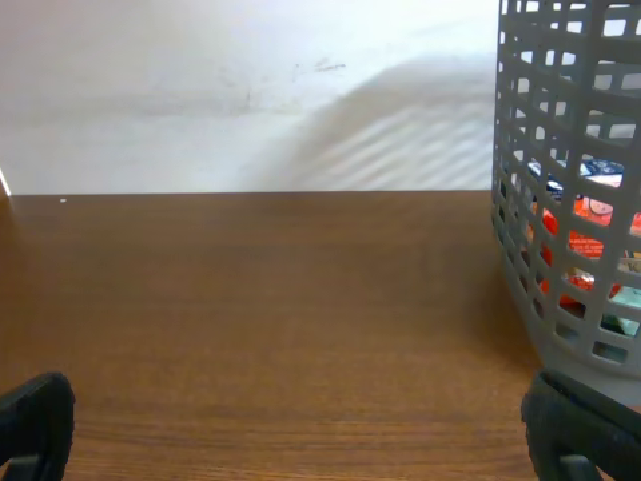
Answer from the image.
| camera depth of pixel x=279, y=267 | 46.3cm |
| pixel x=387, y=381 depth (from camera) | 32.1cm |
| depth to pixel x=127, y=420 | 30.0cm |
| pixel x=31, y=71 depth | 58.4cm |
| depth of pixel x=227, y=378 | 32.9cm |
